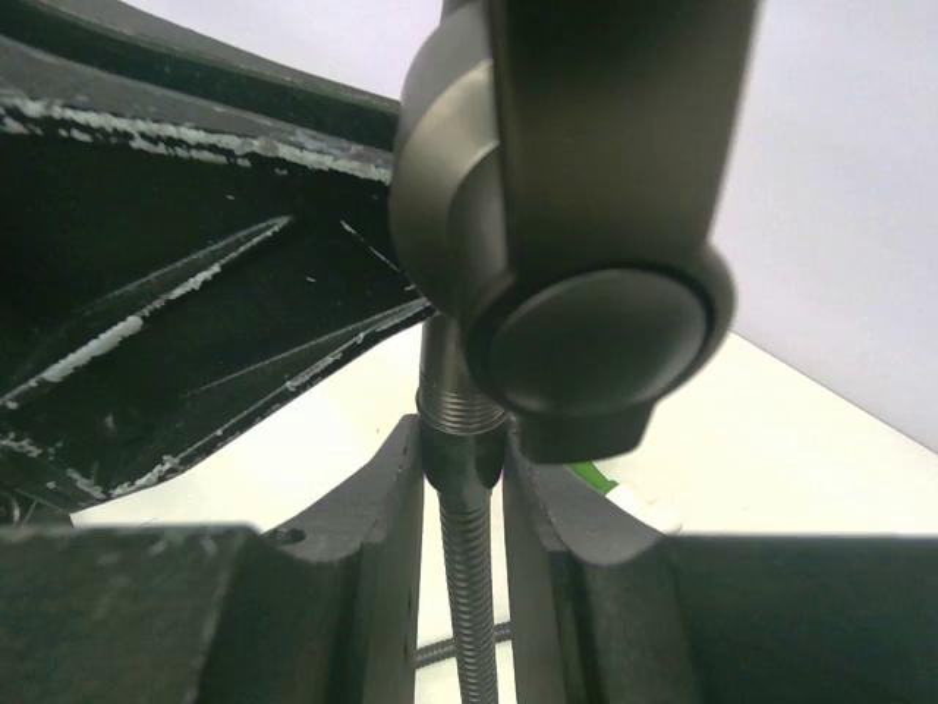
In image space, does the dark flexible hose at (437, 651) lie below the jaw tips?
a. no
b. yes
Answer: b
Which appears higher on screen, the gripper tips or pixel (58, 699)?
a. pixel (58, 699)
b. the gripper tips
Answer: b
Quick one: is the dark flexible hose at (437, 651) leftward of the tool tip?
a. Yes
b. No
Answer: a
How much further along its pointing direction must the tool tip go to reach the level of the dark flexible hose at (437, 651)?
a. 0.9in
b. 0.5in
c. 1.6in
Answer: a
